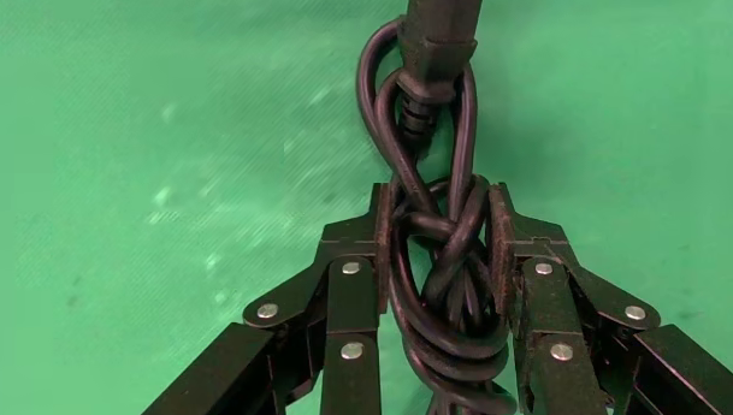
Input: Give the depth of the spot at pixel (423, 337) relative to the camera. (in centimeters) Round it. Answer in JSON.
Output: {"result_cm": 16}
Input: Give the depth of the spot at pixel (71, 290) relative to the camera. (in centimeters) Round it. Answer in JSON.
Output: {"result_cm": 22}
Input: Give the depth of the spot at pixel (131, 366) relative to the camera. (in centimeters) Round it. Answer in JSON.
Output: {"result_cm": 22}
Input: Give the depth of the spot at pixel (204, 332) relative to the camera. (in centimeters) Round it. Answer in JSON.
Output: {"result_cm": 22}
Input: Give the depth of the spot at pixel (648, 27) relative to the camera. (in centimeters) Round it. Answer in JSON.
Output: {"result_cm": 18}
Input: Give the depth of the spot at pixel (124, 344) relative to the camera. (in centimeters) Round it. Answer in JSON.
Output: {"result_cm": 22}
